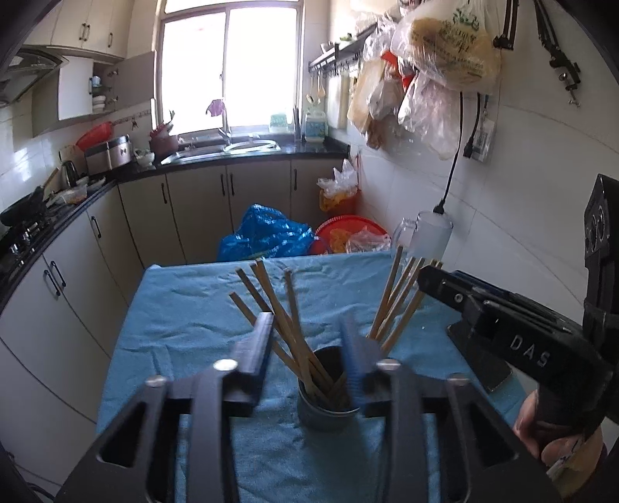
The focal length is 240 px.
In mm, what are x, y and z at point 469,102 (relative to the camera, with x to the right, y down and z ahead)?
(430, -414, 422)

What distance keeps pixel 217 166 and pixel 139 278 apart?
3.122 ft

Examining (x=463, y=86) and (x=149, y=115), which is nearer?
(x=463, y=86)

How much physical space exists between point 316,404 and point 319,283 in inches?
11.59

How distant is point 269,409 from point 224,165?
4.057 feet

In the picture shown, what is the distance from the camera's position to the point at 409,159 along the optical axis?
765mm

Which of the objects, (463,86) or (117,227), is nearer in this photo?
(463,86)

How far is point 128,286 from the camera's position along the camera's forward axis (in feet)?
3.881

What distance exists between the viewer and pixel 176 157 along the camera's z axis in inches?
50.88

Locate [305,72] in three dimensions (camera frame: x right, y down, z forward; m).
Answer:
(-0.020, -1.361, 1.355)

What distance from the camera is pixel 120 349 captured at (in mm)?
297

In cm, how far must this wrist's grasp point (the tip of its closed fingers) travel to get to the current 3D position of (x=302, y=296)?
32.1

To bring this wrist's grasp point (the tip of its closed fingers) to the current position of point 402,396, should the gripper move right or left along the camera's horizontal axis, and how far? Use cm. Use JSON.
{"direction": "right", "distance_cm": 3.1}

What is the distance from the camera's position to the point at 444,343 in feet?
1.176

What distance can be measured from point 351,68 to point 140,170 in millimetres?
1359

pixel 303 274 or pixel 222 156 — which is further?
pixel 222 156

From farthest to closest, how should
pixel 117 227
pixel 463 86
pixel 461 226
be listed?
pixel 117 227, pixel 461 226, pixel 463 86

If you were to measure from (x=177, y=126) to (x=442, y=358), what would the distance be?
2090mm

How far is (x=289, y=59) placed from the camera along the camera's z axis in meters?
1.362

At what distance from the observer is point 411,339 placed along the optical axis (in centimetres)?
36.9

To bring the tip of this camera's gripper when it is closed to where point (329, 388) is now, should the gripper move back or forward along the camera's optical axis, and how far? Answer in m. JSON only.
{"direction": "forward", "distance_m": 0.105}

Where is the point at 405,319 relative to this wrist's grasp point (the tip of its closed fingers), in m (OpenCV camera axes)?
(0.088, 0.021, 0.066)

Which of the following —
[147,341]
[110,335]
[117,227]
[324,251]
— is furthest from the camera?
[117,227]

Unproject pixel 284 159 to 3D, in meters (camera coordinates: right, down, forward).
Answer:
(-0.130, -0.549, 1.253)

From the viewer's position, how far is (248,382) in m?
0.078

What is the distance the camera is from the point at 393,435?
0.162ft

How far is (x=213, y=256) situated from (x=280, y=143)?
35.23 inches
